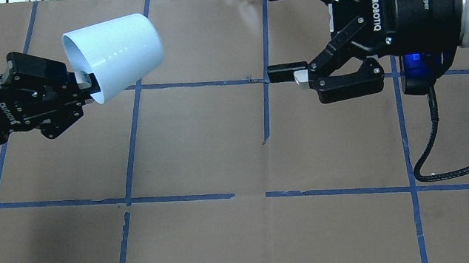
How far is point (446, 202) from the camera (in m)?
0.864
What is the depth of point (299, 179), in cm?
89.5
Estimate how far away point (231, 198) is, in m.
0.884
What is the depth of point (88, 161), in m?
0.936
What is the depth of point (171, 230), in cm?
86.6
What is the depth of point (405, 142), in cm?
90.1
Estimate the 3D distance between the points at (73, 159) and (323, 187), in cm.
45.2
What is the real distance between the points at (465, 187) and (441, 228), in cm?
9.0
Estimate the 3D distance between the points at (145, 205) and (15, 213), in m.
0.228
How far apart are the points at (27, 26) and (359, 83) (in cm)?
88.1
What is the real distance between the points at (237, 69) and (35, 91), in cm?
51.6
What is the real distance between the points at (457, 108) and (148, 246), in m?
0.601
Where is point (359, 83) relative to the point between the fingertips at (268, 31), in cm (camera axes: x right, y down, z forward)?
8.0, 6.0, -4.1
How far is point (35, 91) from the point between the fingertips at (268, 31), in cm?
24.7
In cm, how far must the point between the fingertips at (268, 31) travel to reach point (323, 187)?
42.4
